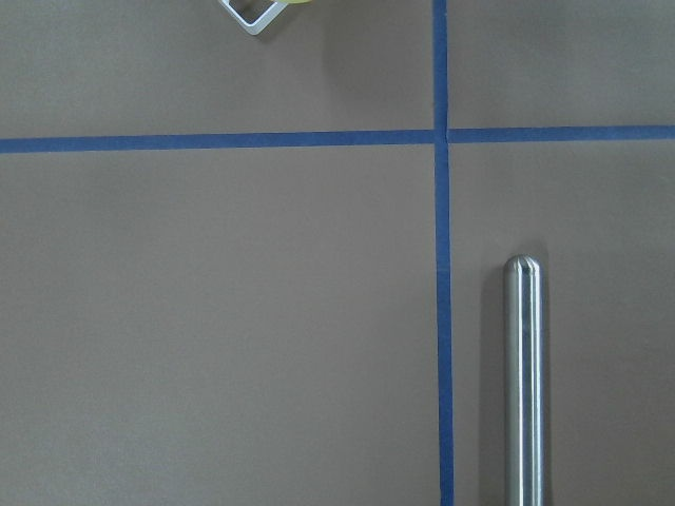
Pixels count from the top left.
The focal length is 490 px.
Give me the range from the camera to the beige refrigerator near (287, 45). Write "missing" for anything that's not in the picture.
missing
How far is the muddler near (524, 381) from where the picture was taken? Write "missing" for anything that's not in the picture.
0.338 m
